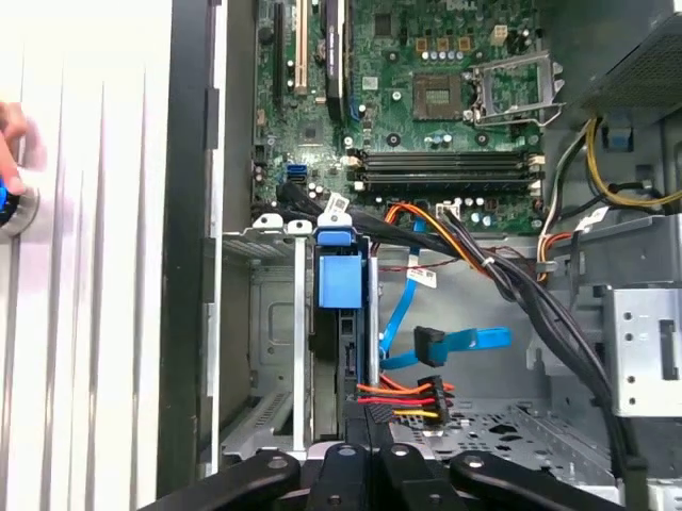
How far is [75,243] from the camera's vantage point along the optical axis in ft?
1.262

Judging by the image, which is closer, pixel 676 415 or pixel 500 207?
pixel 676 415

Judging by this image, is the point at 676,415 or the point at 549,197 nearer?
the point at 676,415

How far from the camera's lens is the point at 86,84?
397 millimetres

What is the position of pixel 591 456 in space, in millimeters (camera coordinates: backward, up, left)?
(-241, -113, -146)

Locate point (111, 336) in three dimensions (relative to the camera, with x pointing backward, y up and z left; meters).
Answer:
(-0.377, -0.069, 0.204)

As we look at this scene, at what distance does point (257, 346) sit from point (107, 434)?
156mm

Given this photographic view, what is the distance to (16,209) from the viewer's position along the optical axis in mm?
374

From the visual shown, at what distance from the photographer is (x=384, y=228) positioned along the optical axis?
291 millimetres

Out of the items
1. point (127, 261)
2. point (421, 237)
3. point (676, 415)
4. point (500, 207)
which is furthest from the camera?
point (127, 261)

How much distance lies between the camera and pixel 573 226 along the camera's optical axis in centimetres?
35.9

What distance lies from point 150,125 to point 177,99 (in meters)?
0.214

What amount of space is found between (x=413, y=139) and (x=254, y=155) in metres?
0.136

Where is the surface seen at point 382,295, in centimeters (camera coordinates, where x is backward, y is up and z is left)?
(-36.5, -3.0, -3.8)

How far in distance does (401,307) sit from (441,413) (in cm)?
9.4

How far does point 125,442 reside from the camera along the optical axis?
0.369 metres

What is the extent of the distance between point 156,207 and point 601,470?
381 millimetres

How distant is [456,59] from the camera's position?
0.363 m

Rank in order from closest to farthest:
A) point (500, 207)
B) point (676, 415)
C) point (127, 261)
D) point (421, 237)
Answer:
point (676, 415) < point (421, 237) < point (500, 207) < point (127, 261)

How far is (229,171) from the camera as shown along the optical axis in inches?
11.38

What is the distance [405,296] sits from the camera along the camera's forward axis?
0.976 ft

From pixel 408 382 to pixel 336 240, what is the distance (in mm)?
199

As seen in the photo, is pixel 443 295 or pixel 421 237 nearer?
pixel 421 237
